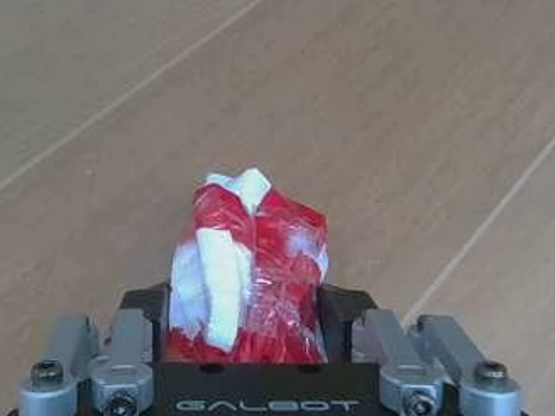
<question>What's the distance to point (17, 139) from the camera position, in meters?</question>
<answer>0.237</answer>
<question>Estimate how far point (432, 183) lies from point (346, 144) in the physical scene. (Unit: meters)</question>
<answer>0.035</answer>
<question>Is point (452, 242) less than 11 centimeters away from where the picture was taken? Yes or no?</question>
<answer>no</answer>
